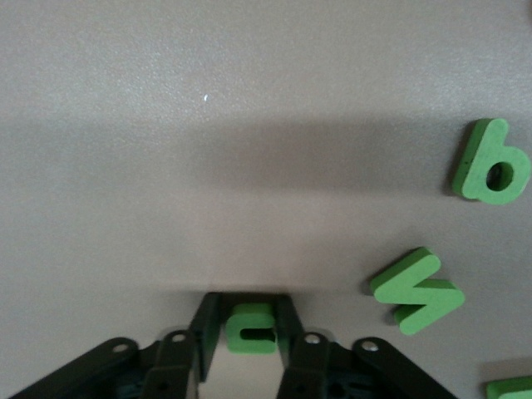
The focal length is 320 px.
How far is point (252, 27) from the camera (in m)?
0.127
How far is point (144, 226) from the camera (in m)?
0.149
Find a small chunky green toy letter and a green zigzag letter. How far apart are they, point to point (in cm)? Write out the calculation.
Small chunky green toy letter: pixel (250, 324), depth ≈ 14.8 cm
Green zigzag letter: pixel (427, 299), depth ≈ 14.2 cm
Offset across the image ≈ 8.0 cm
Depth offset = 14.8 - 14.2 = 0.6 cm
Distance = √(offset across the image² + depth offset²) = √(8.0² + 0.6²) = 8.0 cm
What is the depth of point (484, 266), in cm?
14.6
